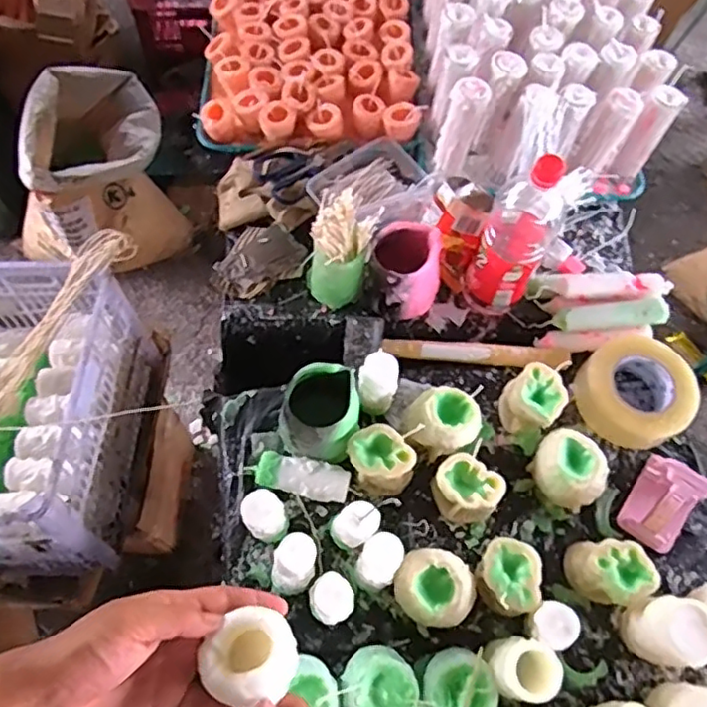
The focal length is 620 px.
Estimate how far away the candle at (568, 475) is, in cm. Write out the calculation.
Opposite edges: (535, 453), (605, 488)
Physical span ≈ 9.0 cm
Apparent span = √((605 − 535)² + (488 − 453)²) = 78 px
Depth = focal length × physical span ÷ apparent span = 620 × 9.0 ÷ 78 = 71.5 cm
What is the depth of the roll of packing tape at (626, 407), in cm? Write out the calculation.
Opposite edges: (572, 391), (700, 391)
Physical span ≈ 16.1 cm
Apparent span = 700 − 572 = 128 px
Depth = focal length × physical span ÷ apparent span = 620 × 16.1 ÷ 128 = 78.0 cm
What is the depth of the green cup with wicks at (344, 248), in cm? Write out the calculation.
Opposite edges: (352, 188), (320, 303)
Physical span ≈ 15.1 cm
Apparent span = √((352 − 320)² + (303 − 188)²) = 119 px
Depth = focal length × physical span ÷ apparent span = 620 × 15.1 ÷ 119 = 78.7 cm
